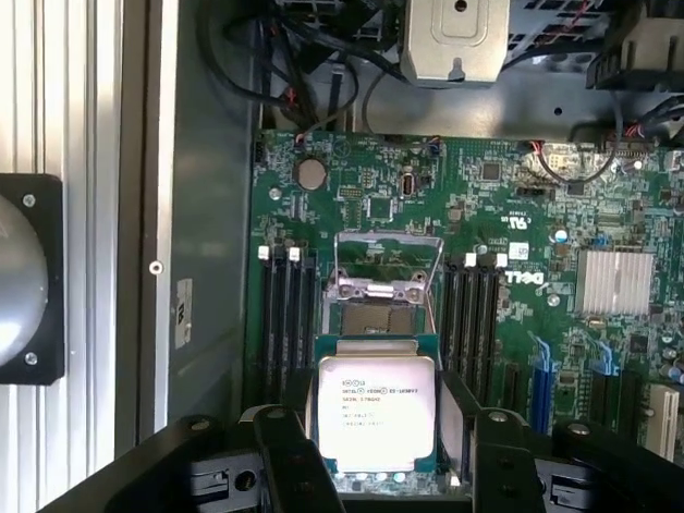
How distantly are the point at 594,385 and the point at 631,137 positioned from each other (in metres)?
0.17

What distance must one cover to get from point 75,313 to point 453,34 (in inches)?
12.70

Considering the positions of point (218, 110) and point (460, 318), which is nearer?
point (218, 110)

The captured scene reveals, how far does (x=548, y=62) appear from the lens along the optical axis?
297 millimetres

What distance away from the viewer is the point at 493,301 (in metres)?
0.29

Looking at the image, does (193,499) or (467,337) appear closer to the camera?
(193,499)

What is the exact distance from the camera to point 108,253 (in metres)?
0.32

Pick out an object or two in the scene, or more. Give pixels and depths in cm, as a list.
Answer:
- cpu (378, 410): 14.0 cm

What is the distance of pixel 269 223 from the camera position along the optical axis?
0.972ft

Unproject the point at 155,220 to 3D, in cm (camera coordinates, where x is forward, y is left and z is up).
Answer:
(14.6, 6.4, 1.2)

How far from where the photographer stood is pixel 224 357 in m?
0.26

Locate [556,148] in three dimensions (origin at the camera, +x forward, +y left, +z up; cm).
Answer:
(28.8, -14.4, 7.2)

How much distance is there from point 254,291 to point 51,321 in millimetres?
162

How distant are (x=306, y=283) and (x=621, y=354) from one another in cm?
22.3

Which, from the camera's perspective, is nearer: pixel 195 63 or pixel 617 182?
pixel 195 63

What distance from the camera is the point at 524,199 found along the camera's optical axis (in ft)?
0.95

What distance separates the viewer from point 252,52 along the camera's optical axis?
280mm

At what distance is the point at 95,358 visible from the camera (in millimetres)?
328
